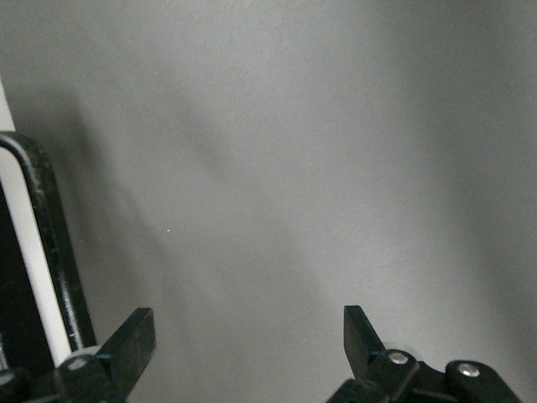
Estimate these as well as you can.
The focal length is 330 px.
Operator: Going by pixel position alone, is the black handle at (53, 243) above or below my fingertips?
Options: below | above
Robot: above
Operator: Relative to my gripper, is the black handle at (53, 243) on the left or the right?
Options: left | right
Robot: left
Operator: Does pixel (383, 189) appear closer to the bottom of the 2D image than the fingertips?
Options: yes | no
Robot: no
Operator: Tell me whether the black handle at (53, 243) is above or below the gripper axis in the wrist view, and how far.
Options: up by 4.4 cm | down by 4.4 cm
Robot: up by 4.4 cm
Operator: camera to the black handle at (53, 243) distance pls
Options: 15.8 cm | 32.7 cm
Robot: 15.8 cm
